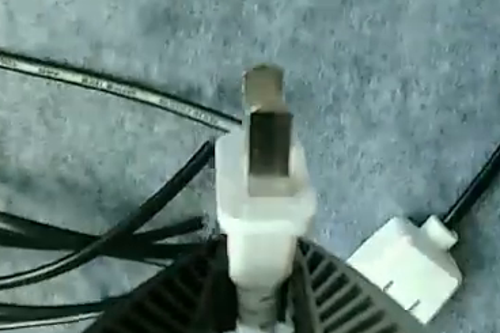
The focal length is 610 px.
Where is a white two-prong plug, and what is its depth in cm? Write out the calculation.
Location: (264, 201)
Opposite edges: (216, 210), (314, 206)
Span in the image = √((314 − 216)² + (210 − 206)²) = 98 px
Real span ≈ 1.6 cm
Depth = focal length × real span ÷ span in the image = 610 × 1.6 ÷ 98 = 10.0 cm
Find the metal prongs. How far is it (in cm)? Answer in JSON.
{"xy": [268, 121], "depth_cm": 9.0}
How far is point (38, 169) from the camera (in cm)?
21.1
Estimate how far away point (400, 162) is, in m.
0.203
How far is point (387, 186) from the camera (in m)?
0.207
